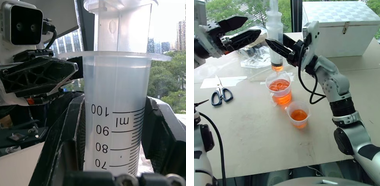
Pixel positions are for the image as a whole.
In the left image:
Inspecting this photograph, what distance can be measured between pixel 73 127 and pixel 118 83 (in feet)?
0.091

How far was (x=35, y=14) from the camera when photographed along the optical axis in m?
0.175

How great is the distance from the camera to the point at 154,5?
0.227ft

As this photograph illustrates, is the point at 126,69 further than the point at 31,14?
No

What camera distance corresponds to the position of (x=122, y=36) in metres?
0.072

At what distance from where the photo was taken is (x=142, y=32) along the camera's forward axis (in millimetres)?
72

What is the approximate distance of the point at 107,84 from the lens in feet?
0.235

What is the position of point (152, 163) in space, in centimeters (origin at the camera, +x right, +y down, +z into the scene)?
(3.0, 3.5, 7.6)

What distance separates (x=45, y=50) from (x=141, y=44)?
0.444 ft

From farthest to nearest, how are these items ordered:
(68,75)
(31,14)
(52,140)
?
1. (31,14)
2. (68,75)
3. (52,140)

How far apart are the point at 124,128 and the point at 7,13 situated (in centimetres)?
16.2

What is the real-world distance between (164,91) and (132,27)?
0.997 metres

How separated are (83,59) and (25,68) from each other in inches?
2.83

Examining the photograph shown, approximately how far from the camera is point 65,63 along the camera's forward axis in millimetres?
111

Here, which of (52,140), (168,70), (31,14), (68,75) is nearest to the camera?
(52,140)

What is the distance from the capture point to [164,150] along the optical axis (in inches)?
2.48

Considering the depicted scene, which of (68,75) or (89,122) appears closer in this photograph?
(89,122)

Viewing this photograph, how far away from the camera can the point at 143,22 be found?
2.79 inches

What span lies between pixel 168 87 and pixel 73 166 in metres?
1.006

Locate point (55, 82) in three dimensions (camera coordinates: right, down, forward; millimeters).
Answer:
(-30, -8, 125)

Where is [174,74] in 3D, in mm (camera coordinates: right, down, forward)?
(491, -111, 908)

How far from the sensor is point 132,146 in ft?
0.264
